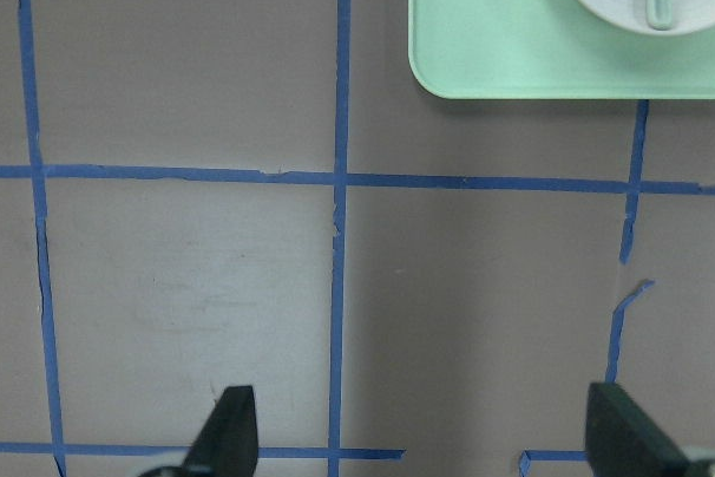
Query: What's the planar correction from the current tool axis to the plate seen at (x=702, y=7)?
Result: right by 0.222m / up by 0.175m
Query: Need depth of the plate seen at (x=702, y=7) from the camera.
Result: 0.409m
